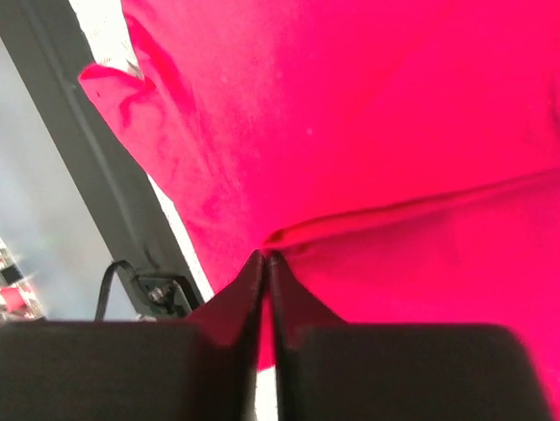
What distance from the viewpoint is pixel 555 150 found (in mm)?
129

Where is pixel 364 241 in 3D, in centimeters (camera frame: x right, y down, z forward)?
(4.1, 1.5, 18.5)

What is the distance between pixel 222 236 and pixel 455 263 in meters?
0.134

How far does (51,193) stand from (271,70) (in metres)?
0.333

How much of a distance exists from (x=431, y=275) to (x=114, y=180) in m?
0.253

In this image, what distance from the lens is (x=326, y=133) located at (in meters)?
0.176

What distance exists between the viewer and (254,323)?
7.9 cm

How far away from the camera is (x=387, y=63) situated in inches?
5.81

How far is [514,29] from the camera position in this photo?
0.399 feet

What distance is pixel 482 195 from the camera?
14.9cm

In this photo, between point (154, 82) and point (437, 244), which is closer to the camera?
point (437, 244)

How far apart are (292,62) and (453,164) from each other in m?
0.082

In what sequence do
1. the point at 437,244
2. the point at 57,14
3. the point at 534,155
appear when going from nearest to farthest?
1. the point at 534,155
2. the point at 437,244
3. the point at 57,14

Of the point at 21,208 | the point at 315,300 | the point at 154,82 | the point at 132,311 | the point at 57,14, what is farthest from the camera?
the point at 21,208

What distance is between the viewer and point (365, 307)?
199 mm

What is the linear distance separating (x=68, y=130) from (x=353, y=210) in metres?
0.267

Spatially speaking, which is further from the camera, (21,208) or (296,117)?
(21,208)

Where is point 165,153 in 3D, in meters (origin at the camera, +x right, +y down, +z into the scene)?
(-0.067, -0.033, 0.220)

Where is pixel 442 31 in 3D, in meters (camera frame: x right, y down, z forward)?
(0.057, -0.063, 0.133)

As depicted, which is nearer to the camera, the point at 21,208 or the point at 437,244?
the point at 437,244

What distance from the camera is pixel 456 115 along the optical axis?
14.2cm

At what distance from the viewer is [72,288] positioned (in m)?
0.494

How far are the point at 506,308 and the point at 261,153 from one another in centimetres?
13.4
